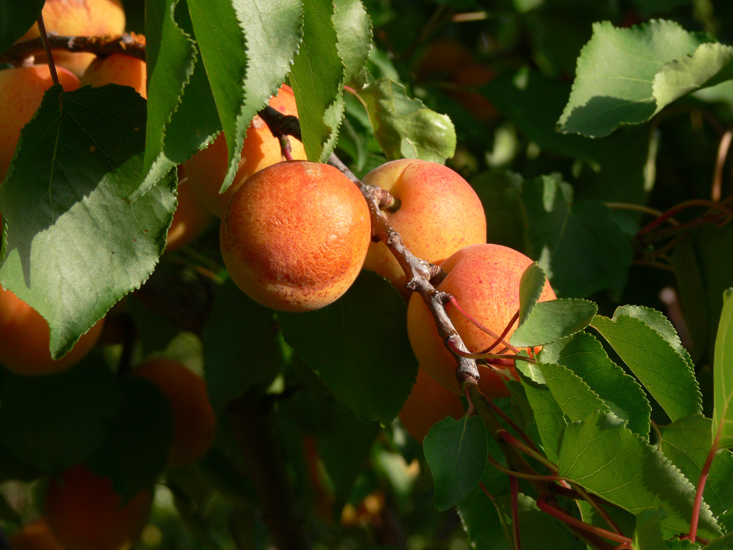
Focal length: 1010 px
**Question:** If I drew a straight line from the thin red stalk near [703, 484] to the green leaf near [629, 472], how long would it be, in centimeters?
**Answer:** 2.0 cm

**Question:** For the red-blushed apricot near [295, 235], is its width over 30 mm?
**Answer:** yes

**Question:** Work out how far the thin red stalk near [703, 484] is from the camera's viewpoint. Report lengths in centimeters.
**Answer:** 28.3 cm

